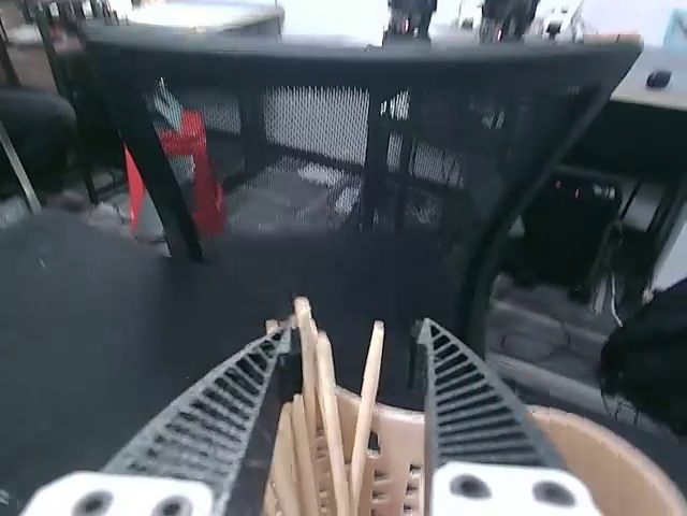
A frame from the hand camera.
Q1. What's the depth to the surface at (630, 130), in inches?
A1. about 55.7 inches

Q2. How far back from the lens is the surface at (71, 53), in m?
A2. about 1.767 metres

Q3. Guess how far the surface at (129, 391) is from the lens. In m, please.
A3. about 0.360 metres

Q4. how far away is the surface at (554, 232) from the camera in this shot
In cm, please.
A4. about 160.4 centimetres

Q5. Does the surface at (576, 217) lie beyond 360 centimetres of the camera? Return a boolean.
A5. false

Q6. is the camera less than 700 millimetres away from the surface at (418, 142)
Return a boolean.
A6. true

